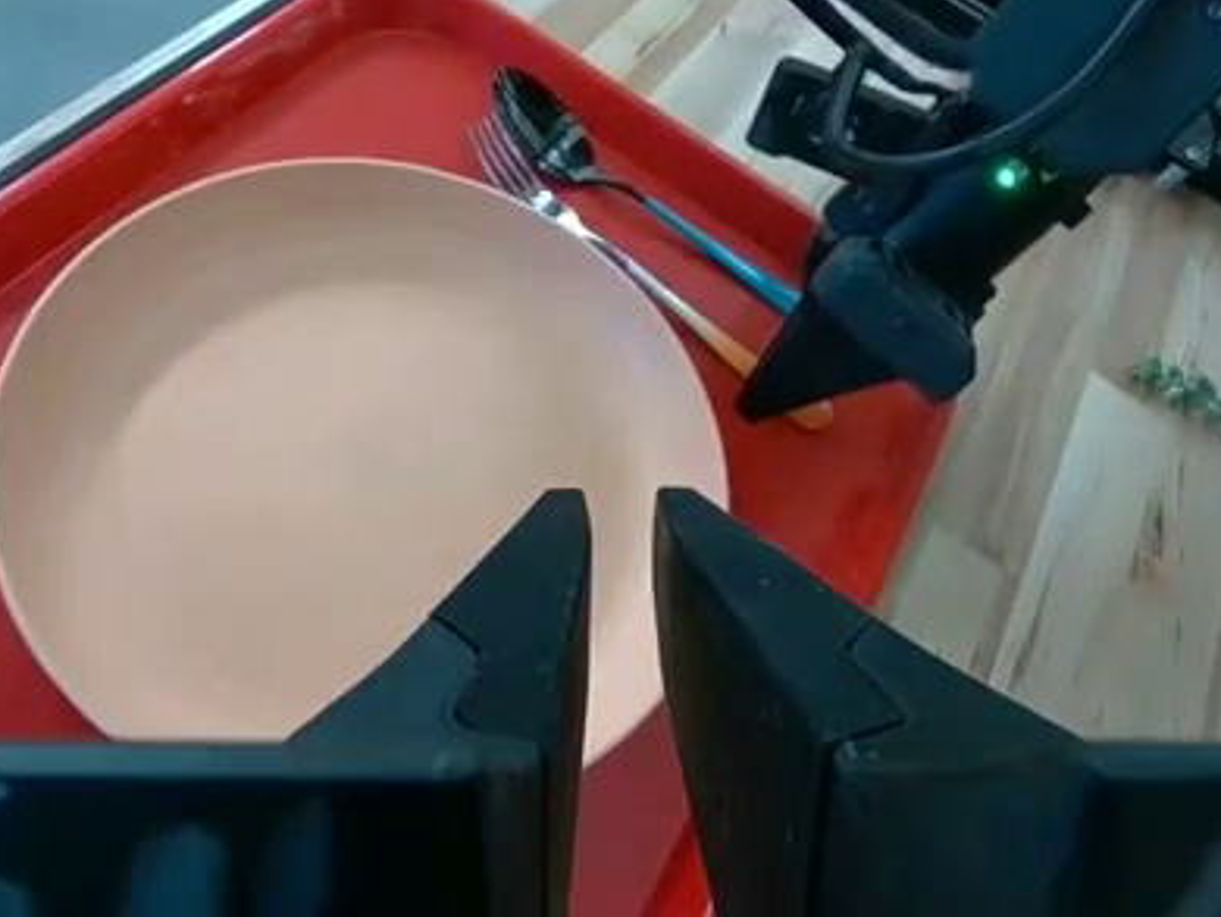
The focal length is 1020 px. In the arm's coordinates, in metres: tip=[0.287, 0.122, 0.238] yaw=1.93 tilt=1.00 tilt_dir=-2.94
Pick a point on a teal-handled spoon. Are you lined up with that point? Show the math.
Teal-handled spoon: pixel (540, 120)
Where the gripper would land if it went straight down: (381, 899)
Offset right in the picture ≈ 0.041 m
Offset up in the picture ≈ 0.324 m
Picture right, in the arm's axes = (cos(yaw), sin(yaw)) = (cos(1.93), sin(1.93)) = (-0.352, 0.936)
Picture up, in the arm's axes = (-sin(yaw), cos(yaw)) = (-0.936, -0.352)
Move = offset right · picture right + offset up · picture up = 0.041 · (-0.352, 0.936) + 0.324 · (-0.936, -0.352) = (-0.318, -0.076) m
Goal = tip + move = (0.287, 0.122) + (-0.318, -0.076) = (-0.031, 0.046) m
Length of the move = √((-0.318)² + (-0.076)²) = 0.327 m
Lined up (within 0.02 m)? 0.327 ≥ 0.02, so no
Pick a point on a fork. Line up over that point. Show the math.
Fork: pixel (731, 352)
Where the gripper would land if it went straight down: (381, 899)
Offset right in the picture ≈ 0.134 m
Offset up in the picture ≈ 0.222 m
Picture right, in the arm's axes = (cos(yaw), sin(yaw)) = (cos(1.93), sin(1.93)) = (-0.352, 0.936)
Picture up, in the arm's axes = (-sin(yaw), cos(yaw)) = (-0.936, -0.352)
Move = offset right · picture right + offset up · picture up = 0.134 · (-0.352, 0.936) + 0.222 · (-0.936, -0.352) = (-0.255, 0.047) m
Goal = tip + move = (0.287, 0.122) + (-0.255, 0.047) = (0.032, 0.169) m
Length of the move = √((-0.255)² + 0.047²) = 0.259 m
Lined up before moving (within 0.02 m)? 0.259 ≥ 0.02, so no
